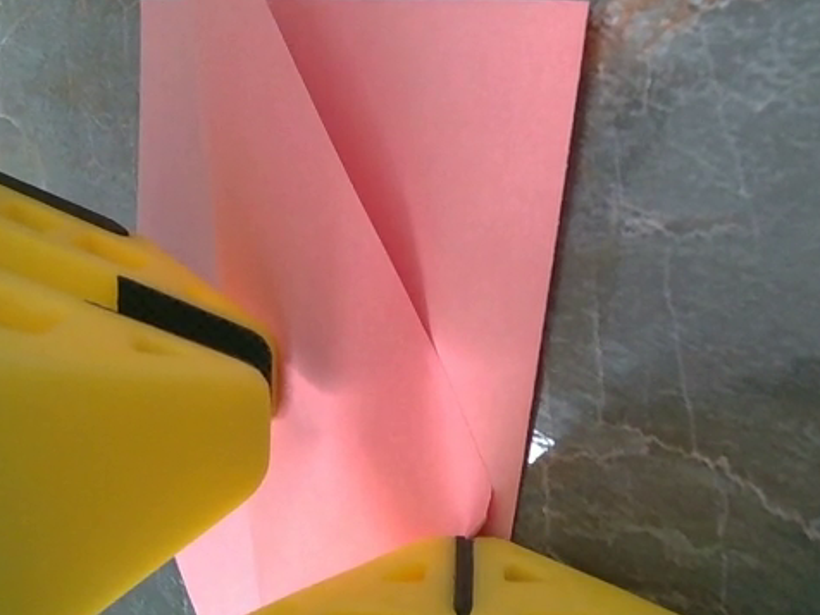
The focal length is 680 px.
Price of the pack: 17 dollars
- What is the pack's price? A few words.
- 17 dollars
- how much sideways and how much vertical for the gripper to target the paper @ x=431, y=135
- left by 0.5 centimeters and up by 5.6 centimeters
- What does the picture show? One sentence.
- Yellow gripper fingers are at a folded sheet of pink paper on a grey, marble-like surface.
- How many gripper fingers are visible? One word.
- Two
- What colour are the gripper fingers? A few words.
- Yellow with black strips
